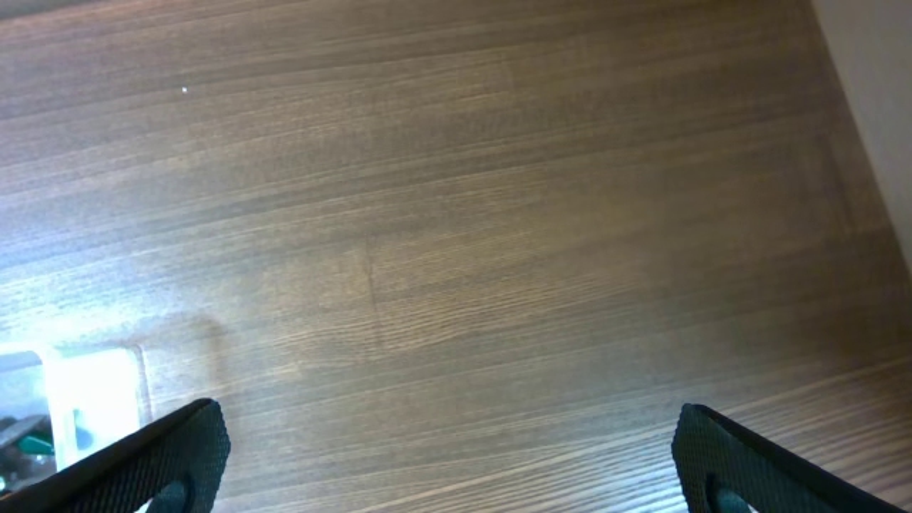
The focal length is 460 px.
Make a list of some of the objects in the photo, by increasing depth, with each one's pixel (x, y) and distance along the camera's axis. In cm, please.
1. clear plastic container: [59, 408], 29.6 cm
2. green plastic object: [34, 442], 37.4 cm

